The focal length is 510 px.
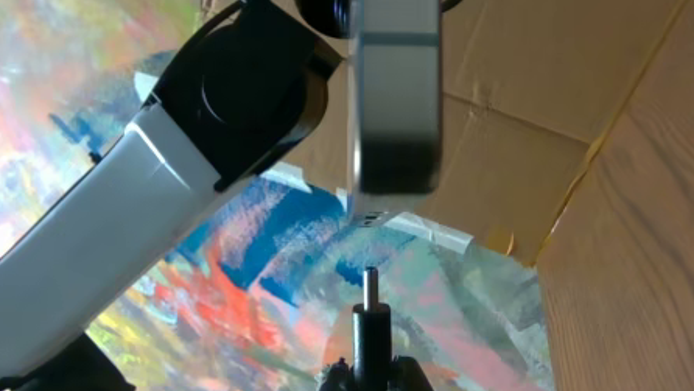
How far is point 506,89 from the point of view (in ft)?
2.177

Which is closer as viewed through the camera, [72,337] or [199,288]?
[72,337]

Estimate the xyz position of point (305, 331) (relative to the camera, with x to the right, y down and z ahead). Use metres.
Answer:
(-0.076, 0.255, 0.941)

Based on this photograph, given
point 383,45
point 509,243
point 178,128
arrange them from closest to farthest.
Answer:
point 383,45
point 178,128
point 509,243

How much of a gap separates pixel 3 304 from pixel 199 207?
123mm

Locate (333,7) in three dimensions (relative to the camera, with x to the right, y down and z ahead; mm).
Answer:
(-5, -82, 223)

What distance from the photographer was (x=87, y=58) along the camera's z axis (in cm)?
84.8

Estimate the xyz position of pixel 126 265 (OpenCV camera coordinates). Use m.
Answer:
(-0.110, 0.035, 0.254)

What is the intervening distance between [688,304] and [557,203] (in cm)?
34.7

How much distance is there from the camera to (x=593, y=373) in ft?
1.552

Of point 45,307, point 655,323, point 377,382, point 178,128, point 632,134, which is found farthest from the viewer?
point 632,134

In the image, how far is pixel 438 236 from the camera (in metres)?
0.795

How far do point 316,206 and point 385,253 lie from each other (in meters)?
0.137

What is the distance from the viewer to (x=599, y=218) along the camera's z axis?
0.592 metres

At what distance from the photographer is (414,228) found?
2.628 feet

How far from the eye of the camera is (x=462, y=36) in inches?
25.50

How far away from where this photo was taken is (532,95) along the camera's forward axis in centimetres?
65.9

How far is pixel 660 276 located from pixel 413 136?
47.1cm

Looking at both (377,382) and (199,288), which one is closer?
(377,382)

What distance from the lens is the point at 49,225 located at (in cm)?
25.4

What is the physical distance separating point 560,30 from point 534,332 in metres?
0.480

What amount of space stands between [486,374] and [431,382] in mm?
101

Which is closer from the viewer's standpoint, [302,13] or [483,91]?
[302,13]
